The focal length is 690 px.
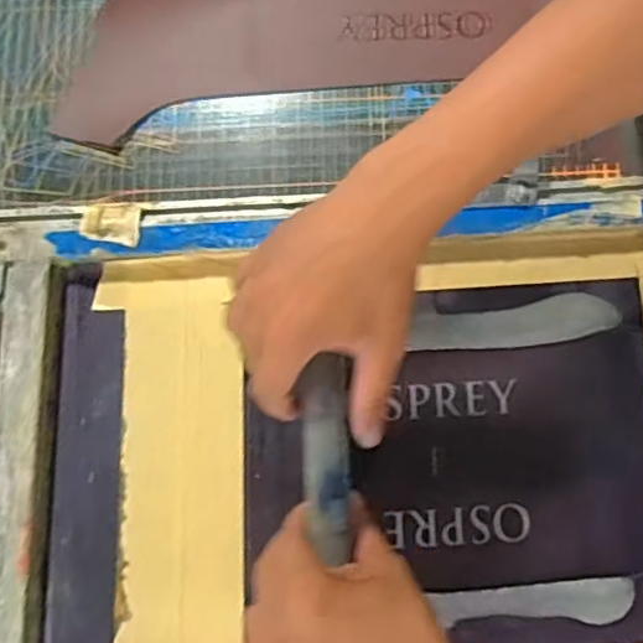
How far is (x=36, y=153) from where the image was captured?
57.0 cm

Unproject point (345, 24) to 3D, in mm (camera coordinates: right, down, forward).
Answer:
(21, -251, 545)

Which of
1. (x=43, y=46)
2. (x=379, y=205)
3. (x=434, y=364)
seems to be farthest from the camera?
(x=43, y=46)

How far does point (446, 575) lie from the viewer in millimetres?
510

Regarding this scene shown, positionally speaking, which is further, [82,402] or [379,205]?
[82,402]

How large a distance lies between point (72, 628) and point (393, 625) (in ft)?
0.922

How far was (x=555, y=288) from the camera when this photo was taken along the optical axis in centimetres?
51.4

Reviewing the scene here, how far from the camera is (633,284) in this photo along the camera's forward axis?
1.663 feet

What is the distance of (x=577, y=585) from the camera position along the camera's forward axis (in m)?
0.498

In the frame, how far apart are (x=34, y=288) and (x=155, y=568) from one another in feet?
0.704

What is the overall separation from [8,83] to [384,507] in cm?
44.7

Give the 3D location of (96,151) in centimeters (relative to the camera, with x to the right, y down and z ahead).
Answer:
(-17.5, -14.1, 56.5)

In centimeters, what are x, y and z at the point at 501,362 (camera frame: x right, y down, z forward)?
(13.8, 2.7, 51.6)

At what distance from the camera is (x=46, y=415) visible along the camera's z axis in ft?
1.767

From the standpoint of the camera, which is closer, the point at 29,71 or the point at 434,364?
the point at 434,364

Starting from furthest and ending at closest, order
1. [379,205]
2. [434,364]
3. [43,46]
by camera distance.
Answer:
1. [43,46]
2. [434,364]
3. [379,205]

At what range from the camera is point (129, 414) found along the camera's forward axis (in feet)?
1.803

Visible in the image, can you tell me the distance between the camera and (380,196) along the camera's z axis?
333mm

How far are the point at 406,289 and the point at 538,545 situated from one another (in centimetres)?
25.7

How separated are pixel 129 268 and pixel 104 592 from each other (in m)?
0.226

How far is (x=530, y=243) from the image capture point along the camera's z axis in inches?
20.37

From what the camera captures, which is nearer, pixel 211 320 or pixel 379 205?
pixel 379 205

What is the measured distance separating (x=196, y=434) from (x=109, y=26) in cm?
33.0
